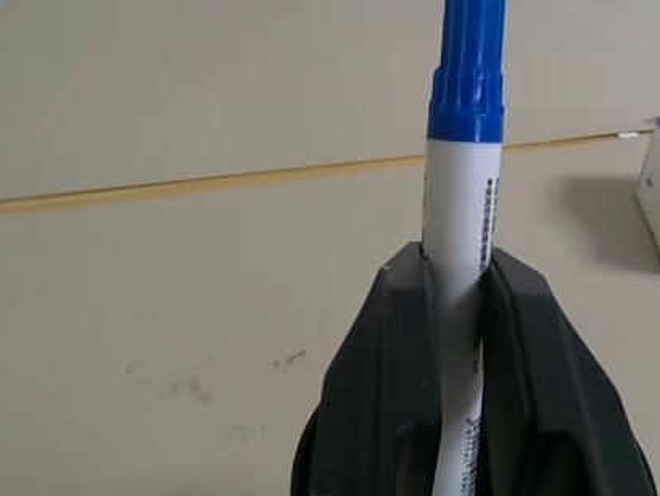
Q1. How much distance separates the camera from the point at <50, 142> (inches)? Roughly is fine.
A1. 21

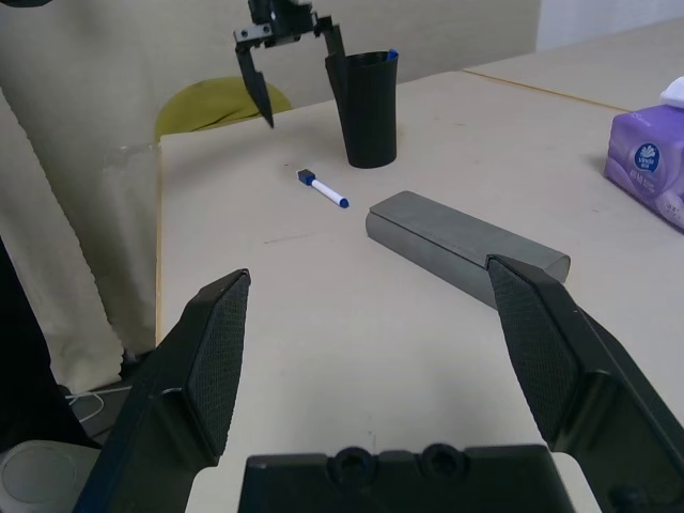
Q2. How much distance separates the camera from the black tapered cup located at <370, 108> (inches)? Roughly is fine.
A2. 18

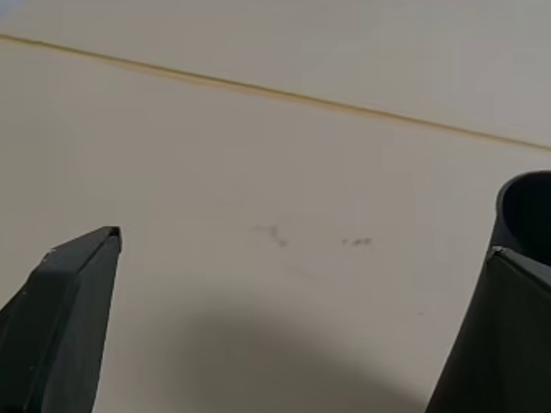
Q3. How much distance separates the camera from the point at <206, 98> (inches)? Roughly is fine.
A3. 19

